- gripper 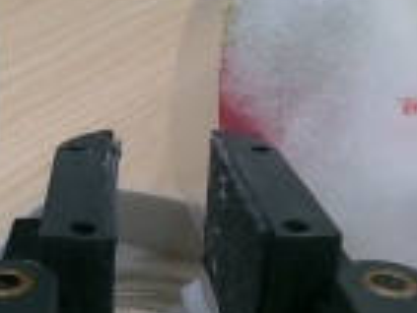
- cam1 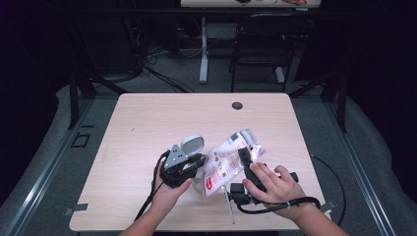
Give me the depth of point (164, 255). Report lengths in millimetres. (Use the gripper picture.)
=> ~149 mm
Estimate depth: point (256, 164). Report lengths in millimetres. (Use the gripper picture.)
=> ~99 mm
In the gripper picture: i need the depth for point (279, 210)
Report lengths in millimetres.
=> ~85 mm
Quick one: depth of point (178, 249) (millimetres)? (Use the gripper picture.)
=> ~146 mm
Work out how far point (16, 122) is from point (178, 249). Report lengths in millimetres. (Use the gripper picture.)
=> ~191 mm
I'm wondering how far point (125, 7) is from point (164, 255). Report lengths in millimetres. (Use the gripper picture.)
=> ~292 mm
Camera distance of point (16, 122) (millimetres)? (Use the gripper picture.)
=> ~311 mm
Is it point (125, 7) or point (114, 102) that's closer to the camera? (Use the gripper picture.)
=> point (114, 102)
